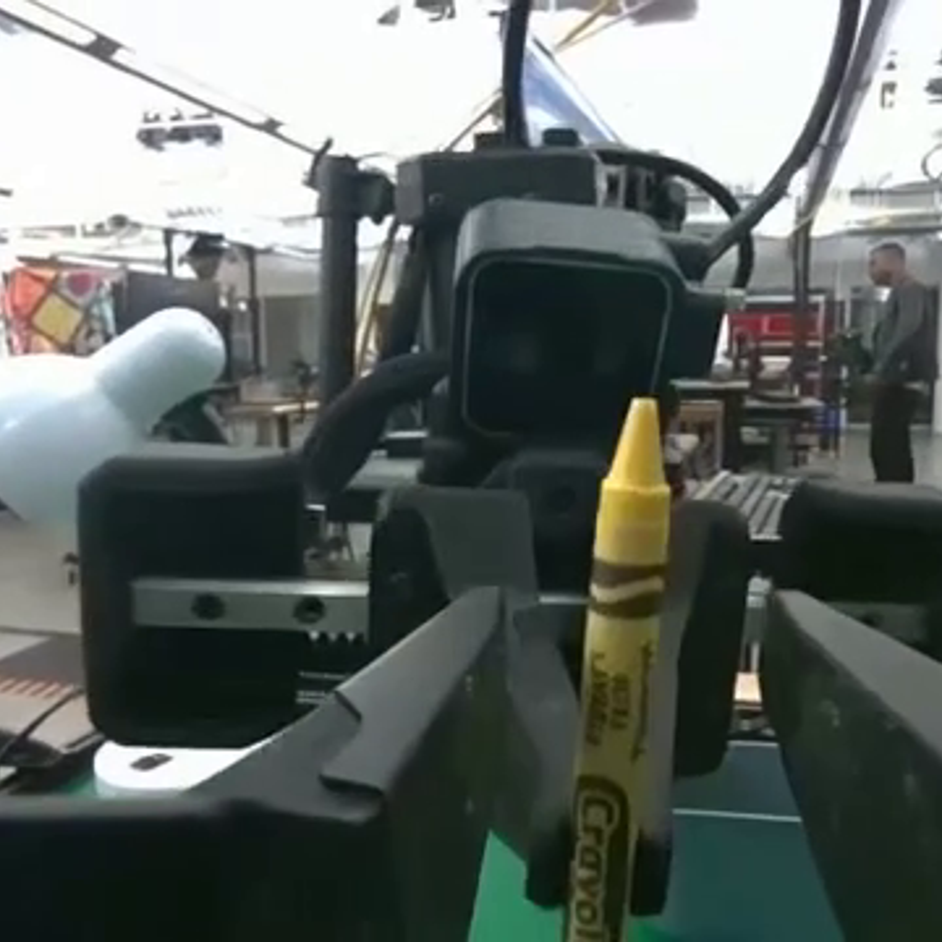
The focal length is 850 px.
Q1. To center the gripper's aim on the yellow crayon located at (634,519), which vertical direction in the camera picture?
A1. As shown by the wrist cam, the gripper reaches the yellow crayon in aim by moving up.

Q2. Depth reading at the yellow crayon? No need to be exact.
A2. The estimated depth of the yellow crayon from the camera is 4 in.

